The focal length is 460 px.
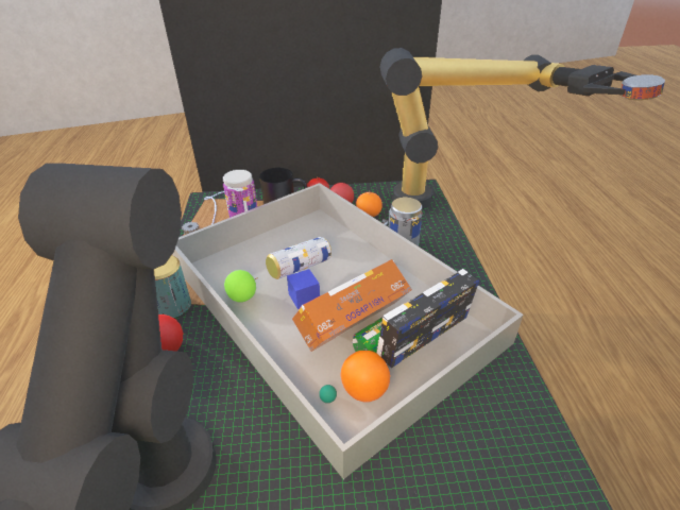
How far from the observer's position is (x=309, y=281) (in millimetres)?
900

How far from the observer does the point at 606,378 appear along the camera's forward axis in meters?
1.661

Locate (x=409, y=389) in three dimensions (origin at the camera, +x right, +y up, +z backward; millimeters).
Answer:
(116, -224, -758)

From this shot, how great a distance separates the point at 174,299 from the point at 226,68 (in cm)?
71.6

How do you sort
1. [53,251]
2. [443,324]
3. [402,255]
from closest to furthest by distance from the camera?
[53,251]
[443,324]
[402,255]

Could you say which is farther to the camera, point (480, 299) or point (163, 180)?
point (480, 299)

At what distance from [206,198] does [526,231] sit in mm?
1769

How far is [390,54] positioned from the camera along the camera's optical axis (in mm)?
1014

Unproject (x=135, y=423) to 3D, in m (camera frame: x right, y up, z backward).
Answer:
(-0.219, -0.180, -0.488)

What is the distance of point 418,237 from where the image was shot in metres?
1.034

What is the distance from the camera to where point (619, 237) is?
234.4 centimetres

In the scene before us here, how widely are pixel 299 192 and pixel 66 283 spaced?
2.427ft

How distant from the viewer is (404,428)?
27.45 inches

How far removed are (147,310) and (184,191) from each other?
2426 mm

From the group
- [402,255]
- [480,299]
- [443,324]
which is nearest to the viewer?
[443,324]

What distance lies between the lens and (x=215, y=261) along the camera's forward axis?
40.57 inches

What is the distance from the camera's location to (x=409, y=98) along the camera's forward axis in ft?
3.384

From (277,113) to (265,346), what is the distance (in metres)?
0.784

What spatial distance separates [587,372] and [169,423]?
162.2 cm

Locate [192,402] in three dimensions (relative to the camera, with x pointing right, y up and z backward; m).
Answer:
(-0.242, -0.242, -0.749)

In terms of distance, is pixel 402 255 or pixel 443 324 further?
pixel 402 255

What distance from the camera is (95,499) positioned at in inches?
16.18

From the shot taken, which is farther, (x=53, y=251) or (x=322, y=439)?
(x=322, y=439)
